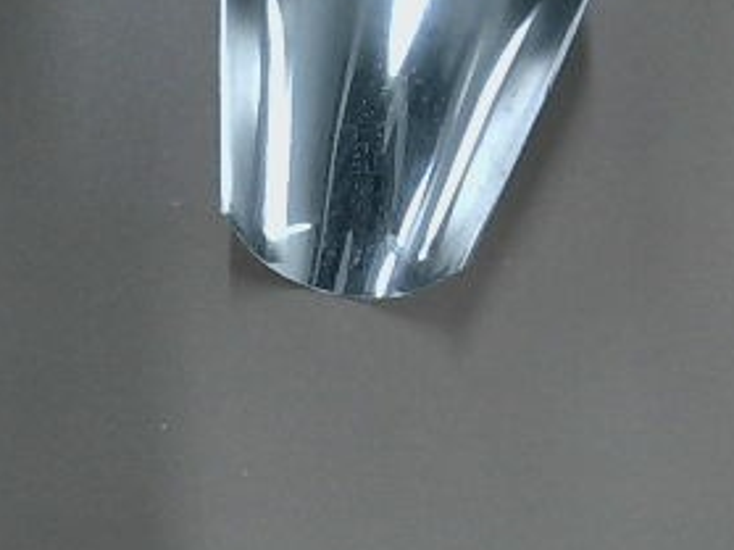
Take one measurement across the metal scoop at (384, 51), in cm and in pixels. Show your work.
Actual size ≈ 9.0 cm
Edges: (222, 51), (566, 51)
Apparent size = 566 − 222 = 344 px
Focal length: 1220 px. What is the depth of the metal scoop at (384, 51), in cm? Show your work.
Depth = focal length × actual size ÷ apparent size = 1220 × 9.0 ÷ 344 = 31.9 cm
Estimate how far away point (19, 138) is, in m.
0.350
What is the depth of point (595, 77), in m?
0.342
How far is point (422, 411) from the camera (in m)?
0.346
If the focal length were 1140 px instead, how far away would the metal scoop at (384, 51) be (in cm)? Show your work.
Depth = focal length × actual size ÷ apparent size = 1140 × 9.0 ÷ 344 = 29.8 cm
